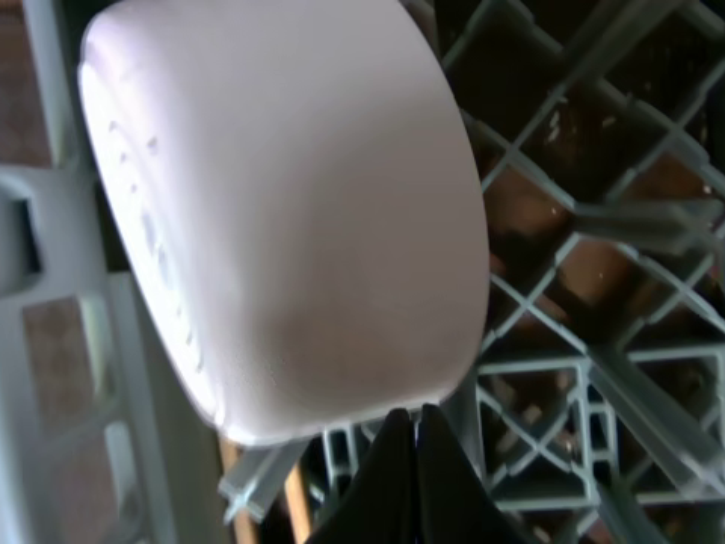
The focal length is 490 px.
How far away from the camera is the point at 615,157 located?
175 millimetres

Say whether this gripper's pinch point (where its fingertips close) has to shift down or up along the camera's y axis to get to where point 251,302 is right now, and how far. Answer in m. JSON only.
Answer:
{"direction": "up", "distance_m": 0.029}

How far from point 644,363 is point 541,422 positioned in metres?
0.045

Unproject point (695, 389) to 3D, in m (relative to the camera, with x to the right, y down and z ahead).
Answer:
(0.122, 0.043, 0.169)

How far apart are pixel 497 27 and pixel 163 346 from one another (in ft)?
0.537

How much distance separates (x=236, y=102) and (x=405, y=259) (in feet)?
0.126

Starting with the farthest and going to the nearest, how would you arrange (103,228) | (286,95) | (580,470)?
(580,470)
(103,228)
(286,95)

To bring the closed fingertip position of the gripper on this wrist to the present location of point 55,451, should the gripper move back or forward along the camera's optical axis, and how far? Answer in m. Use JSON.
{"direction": "forward", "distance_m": 0.039}

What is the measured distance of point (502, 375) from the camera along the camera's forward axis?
18.6 cm

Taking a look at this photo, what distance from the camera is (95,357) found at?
0.491 feet

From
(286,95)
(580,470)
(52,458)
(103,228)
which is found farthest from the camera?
(580,470)

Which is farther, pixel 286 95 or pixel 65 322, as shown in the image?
pixel 65 322

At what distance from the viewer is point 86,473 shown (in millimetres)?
142

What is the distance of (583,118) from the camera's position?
0.577 ft

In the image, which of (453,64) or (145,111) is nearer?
(145,111)

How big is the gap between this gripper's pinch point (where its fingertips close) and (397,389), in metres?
0.011

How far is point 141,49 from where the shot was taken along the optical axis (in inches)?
3.33

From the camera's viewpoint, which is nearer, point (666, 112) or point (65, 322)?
point (65, 322)

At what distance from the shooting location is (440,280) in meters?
0.090

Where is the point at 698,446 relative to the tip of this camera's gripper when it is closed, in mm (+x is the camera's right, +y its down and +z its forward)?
(67, 5, 9)

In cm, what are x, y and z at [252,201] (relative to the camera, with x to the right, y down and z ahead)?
(-1.8, -1.2, 8.3)

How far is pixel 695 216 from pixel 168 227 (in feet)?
0.330

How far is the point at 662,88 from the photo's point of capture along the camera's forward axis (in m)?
0.169

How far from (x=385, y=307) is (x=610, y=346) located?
0.403ft

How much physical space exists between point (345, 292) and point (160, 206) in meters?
0.035

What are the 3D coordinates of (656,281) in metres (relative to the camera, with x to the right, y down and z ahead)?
(0.106, 0.004, 0.167)

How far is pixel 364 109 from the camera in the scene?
82 mm
